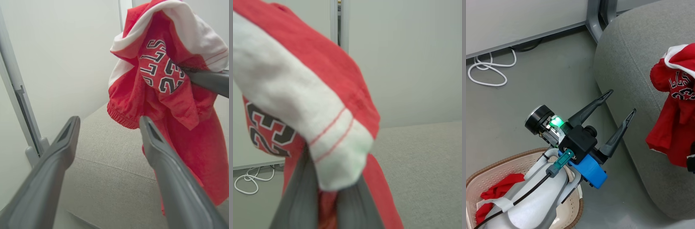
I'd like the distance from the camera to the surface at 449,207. 10.2 inches.
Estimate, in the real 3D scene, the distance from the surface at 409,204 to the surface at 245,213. 26.0 inches.
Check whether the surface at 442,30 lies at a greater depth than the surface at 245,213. Yes.
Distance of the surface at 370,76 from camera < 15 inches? No.
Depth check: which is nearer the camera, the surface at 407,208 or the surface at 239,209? The surface at 407,208.
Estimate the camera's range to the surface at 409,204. 10.6 inches.
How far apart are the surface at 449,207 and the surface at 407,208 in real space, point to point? 2.5 inches.
